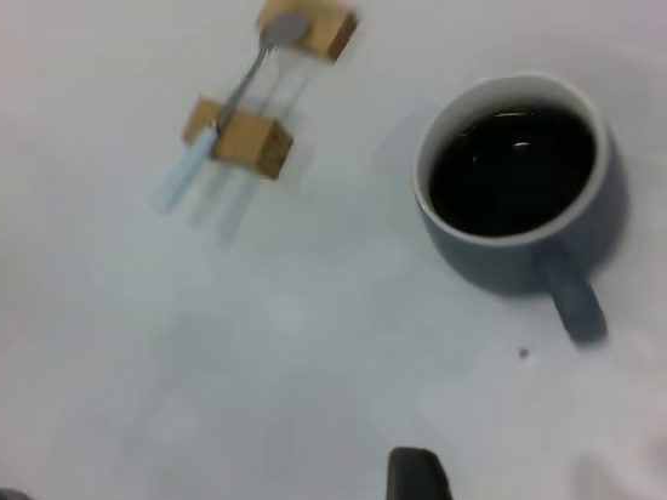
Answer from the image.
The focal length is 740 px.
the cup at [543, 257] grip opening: 90 mm
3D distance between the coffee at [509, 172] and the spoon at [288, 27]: 198 mm
